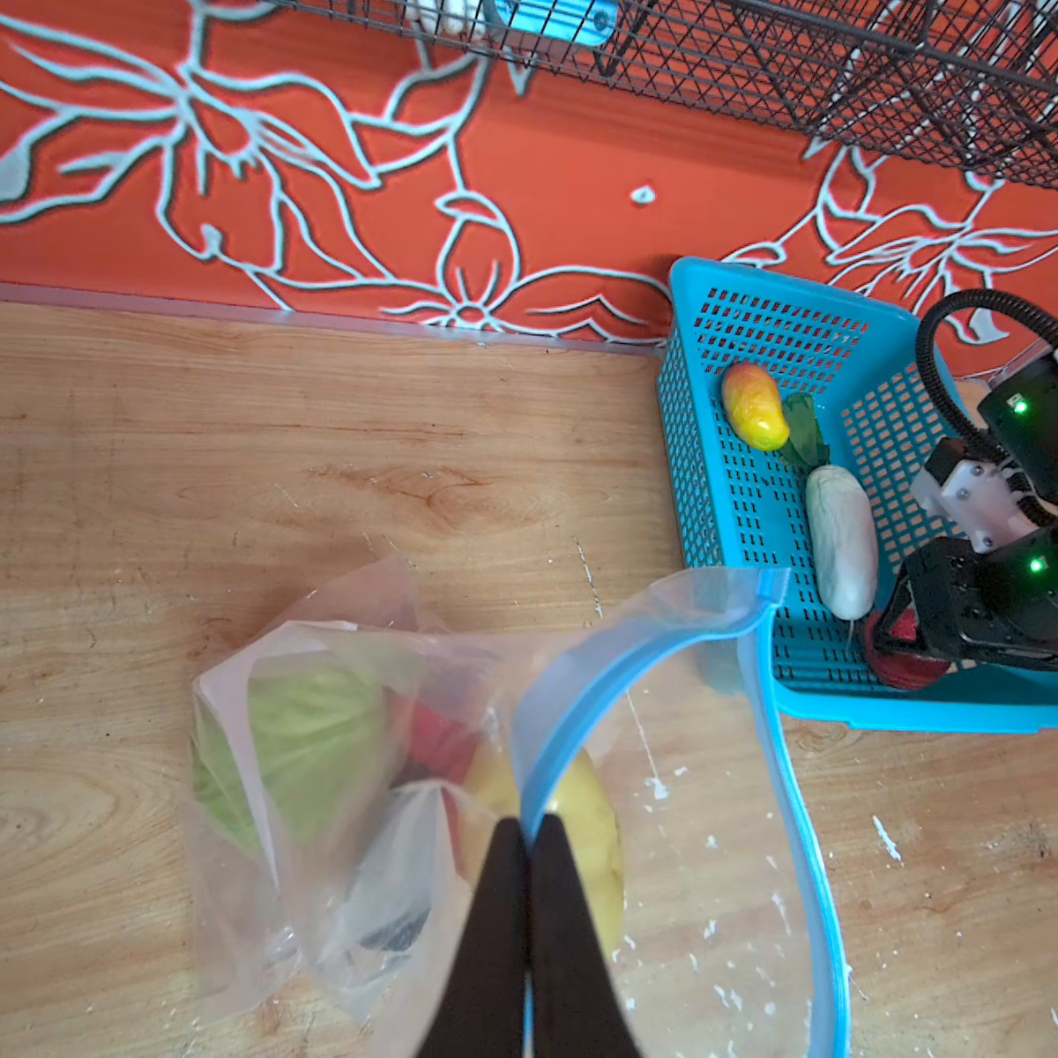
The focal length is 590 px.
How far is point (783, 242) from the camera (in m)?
0.538
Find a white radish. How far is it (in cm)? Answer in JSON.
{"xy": [836, 497], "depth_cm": 50.7}
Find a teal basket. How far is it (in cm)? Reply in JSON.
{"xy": [830, 339], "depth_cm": 56.1}
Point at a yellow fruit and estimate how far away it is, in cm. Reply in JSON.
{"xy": [748, 383], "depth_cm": 54.2}
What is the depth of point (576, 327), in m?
0.585
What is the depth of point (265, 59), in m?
0.365
